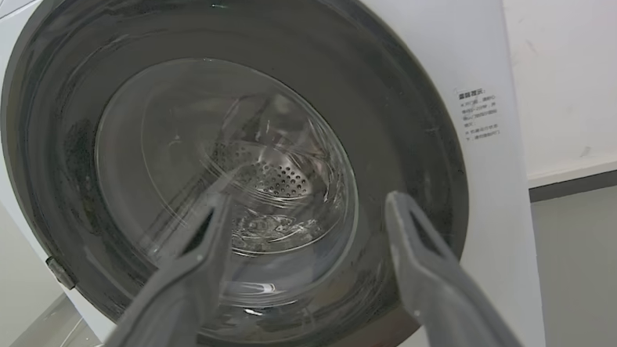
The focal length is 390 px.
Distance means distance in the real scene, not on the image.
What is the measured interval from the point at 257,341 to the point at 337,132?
301 mm

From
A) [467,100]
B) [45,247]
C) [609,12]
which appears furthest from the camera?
[609,12]

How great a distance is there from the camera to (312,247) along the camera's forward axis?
47.5 cm

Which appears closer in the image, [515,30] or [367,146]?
[367,146]

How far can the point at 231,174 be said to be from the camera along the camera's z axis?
47.3cm

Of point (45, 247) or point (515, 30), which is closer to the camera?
point (45, 247)

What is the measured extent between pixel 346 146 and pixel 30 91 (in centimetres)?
31.8

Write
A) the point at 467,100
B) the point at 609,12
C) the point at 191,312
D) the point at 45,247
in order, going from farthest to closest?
1. the point at 609,12
2. the point at 45,247
3. the point at 467,100
4. the point at 191,312

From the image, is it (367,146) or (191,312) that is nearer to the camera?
(191,312)

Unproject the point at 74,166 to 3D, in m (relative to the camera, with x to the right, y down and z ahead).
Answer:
(-0.264, -0.008, 0.430)

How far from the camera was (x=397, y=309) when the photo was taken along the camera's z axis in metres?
0.401

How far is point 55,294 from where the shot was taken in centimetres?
129.2

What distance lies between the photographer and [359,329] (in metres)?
0.431

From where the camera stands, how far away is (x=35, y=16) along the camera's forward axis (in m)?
0.351

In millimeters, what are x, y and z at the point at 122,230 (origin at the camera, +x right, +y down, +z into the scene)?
(-234, 72, 478)

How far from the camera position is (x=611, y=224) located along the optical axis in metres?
0.834

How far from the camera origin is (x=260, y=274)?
0.514 metres

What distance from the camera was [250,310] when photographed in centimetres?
50.1

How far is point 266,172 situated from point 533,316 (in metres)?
0.346

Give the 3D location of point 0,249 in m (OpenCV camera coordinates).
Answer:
(-0.964, 0.237, 1.166)

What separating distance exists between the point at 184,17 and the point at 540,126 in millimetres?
861

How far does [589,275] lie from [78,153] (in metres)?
0.886

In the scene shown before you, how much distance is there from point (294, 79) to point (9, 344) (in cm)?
139.6
